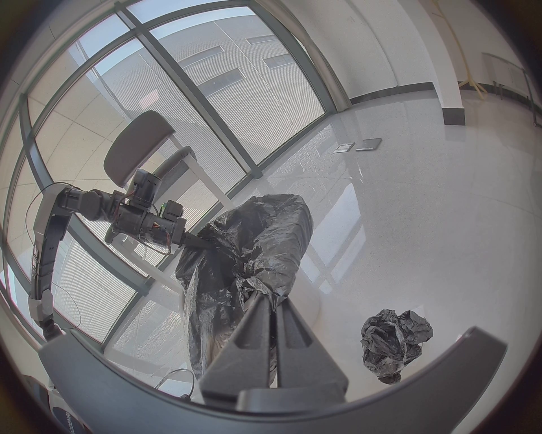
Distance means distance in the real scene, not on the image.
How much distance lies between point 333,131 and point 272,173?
664 mm

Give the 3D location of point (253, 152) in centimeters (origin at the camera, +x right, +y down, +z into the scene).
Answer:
(-16.6, -63.5, 135.1)

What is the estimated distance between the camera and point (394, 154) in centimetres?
48.3

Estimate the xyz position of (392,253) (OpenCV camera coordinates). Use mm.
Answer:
(289, 86, 278)

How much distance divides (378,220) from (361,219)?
53 millimetres

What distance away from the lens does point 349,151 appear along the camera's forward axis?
28.18 inches

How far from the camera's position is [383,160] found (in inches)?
19.72

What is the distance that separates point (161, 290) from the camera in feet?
2.749

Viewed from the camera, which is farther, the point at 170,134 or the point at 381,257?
the point at 170,134

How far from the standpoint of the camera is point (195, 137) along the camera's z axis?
1077 mm

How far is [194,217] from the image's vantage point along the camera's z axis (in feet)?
3.898

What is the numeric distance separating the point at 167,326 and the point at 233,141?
1.321 metres

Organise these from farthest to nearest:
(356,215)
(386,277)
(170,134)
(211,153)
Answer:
(211,153) → (170,134) → (356,215) → (386,277)

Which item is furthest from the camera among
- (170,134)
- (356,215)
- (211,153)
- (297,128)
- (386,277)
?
(297,128)

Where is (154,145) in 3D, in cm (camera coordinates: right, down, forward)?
(-54.0, -33.2, 52.2)

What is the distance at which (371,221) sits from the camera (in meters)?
0.372

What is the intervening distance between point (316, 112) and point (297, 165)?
1253 mm

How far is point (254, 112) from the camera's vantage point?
126.5 centimetres

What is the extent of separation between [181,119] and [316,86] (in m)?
1.703

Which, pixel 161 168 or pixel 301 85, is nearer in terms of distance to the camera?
pixel 161 168

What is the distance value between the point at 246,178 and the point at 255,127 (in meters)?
0.540

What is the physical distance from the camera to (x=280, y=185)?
91.0 cm
